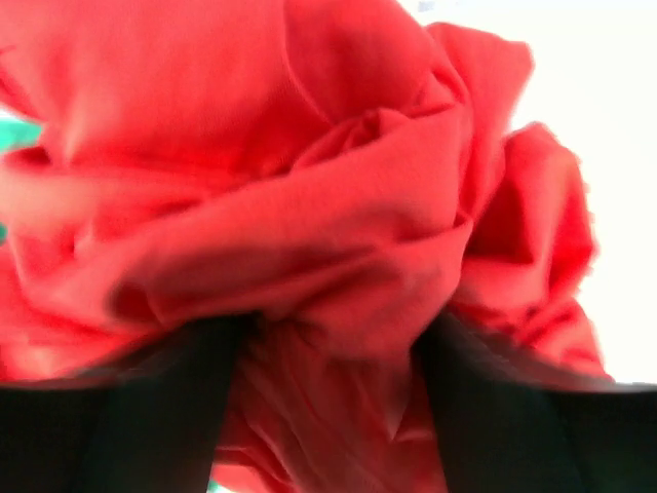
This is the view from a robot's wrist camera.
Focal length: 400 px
When you look at this picture and think about how far things are from the camera, which would you say is nearer, the surface at x=372, y=59 or the surface at x=621, y=394?
It looks like the surface at x=621, y=394 is nearer.
What's nearer the camera in this picture, the surface at x=344, y=443 or the surface at x=163, y=73?
The surface at x=163, y=73 is nearer the lens.
The surface at x=337, y=417 is how far from the camera? Measure in m. No need to be exact.
Maybe 0.11 m.
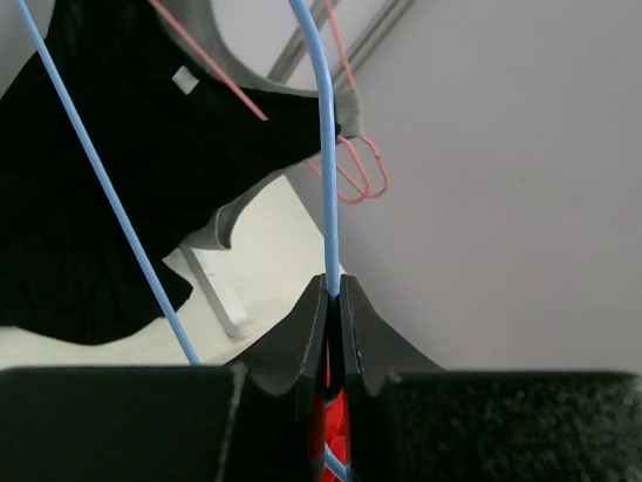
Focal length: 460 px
When you look at this picture and think about how far things are from the camera, which would you say is nearer, the surface at x=145, y=360 or the surface at x=483, y=434?
It looks like the surface at x=483, y=434 is nearer.
What's nearer the camera in this picture, the surface at x=589, y=351 or the surface at x=106, y=257?
The surface at x=106, y=257 is nearer the lens.
The surface at x=299, y=361 is how far from the camera? Measure in m. No need to be exact.
Maybe 0.08 m.
